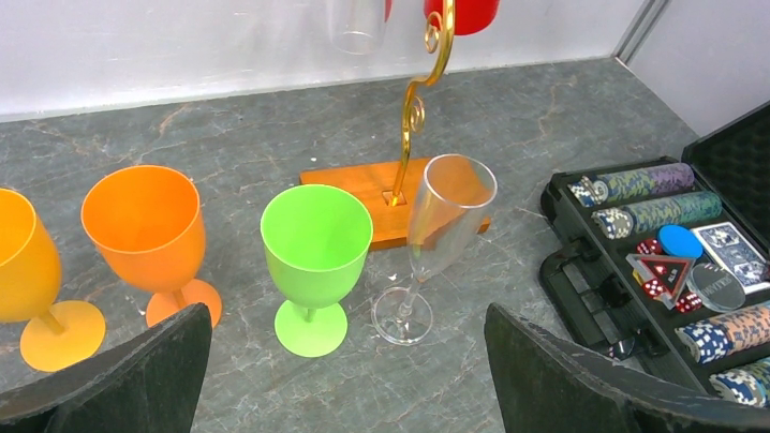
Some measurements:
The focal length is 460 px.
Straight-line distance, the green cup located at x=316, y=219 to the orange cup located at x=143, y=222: 0.148 m.
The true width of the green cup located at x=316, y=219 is 0.069 m.
